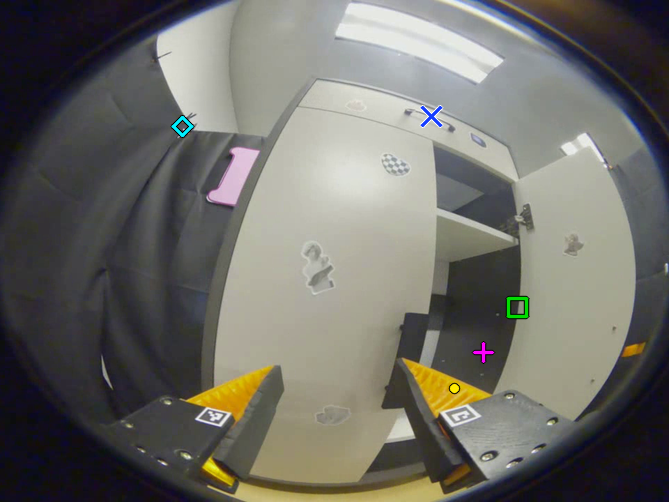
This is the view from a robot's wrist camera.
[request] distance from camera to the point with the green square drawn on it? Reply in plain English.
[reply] It's 32 centimetres away.
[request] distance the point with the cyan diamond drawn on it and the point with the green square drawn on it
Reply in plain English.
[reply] Around 154 centimetres.
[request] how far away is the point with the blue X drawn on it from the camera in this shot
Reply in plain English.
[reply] It's about 36 centimetres away.
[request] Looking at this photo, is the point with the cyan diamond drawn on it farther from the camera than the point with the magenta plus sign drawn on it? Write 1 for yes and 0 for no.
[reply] 1
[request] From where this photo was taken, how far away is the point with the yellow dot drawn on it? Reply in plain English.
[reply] About 9 centimetres from the camera.
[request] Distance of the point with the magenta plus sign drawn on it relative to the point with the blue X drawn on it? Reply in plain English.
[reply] ~60 centimetres
